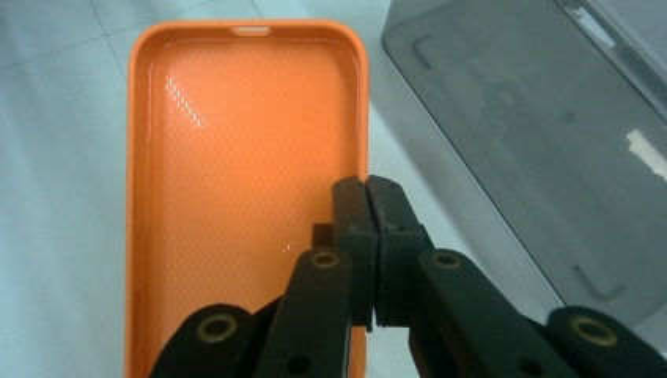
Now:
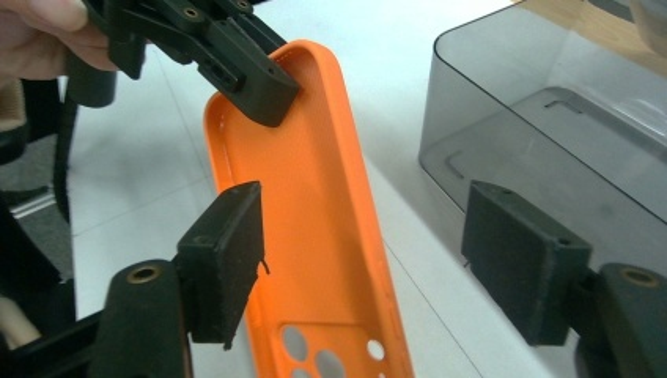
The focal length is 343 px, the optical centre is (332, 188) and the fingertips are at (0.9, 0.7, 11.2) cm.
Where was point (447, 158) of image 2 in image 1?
[414, 41]
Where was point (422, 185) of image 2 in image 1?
[383, 72]
